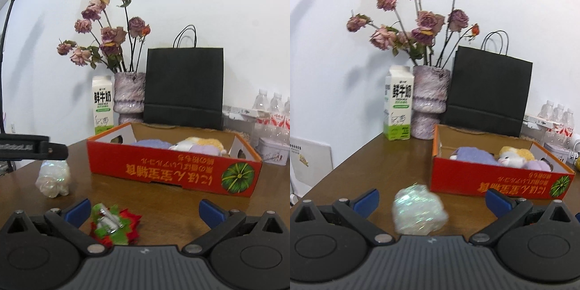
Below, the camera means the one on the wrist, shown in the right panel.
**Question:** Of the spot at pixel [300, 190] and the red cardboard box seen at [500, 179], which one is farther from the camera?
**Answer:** I think the spot at pixel [300, 190].

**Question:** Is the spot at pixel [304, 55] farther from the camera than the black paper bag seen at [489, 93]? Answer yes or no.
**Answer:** yes

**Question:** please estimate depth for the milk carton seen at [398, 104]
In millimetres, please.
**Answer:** Looks like 487 millimetres.

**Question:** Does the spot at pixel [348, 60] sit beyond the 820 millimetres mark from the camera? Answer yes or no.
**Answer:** no

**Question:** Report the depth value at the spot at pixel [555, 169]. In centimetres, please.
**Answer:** Maybe 35.7 centimetres.

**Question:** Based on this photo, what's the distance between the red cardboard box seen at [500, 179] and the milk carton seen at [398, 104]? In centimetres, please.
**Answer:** My estimate is 36.2 centimetres.

